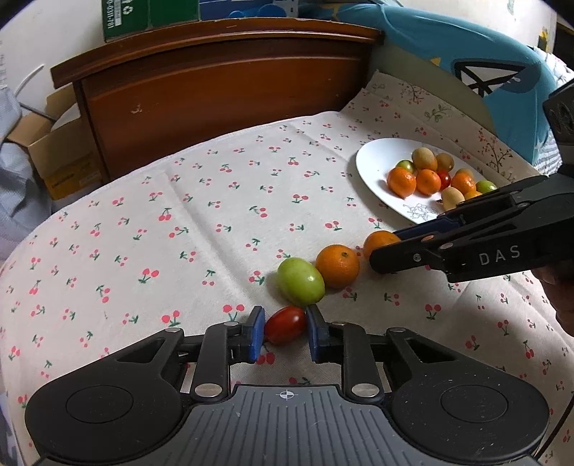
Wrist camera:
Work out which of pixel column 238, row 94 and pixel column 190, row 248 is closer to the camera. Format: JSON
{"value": "pixel column 190, row 248"}
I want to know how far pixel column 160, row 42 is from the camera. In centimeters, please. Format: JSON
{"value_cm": 20.6}
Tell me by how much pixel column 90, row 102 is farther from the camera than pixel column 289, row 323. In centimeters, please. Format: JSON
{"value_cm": 7.2}
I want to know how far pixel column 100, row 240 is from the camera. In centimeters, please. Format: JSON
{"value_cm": 20.3}
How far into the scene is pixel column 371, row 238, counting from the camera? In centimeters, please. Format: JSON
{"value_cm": 19.0}
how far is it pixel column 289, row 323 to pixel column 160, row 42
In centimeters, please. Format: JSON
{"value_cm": 31.1}
